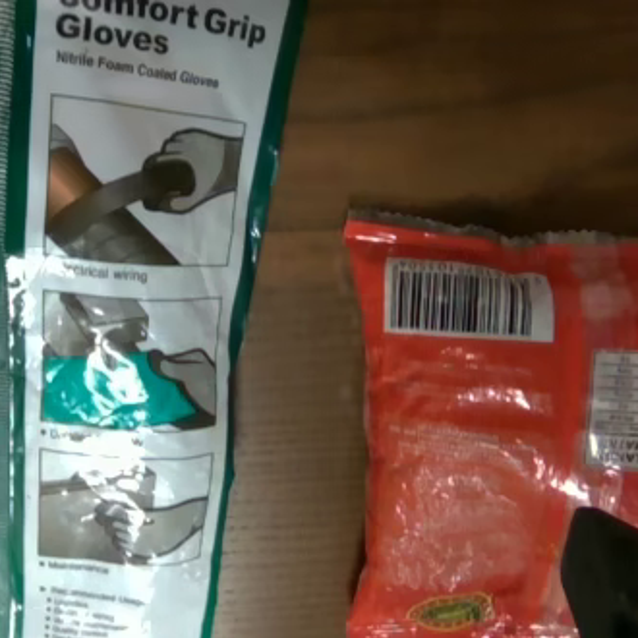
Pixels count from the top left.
Operator: How far must the end effector travel sideways and vertically to aim directly at the green glove packet at pixel (24, 290)? Give it in cm. Answer in a sentence.
Robot: The lateral and vertical move bringing the gripper in line with the green glove packet at pixel (24, 290) is 5.4 cm left and 1.7 cm up.
Operator: How far must I translate sideways so my jaws align with the red snack packet at pixel (492, 482)? Give it in cm. Answer in a sentence.
Robot: Lining my fingers up with the red snack packet at pixel (492, 482) takes a sideways move of 7.4 cm right.
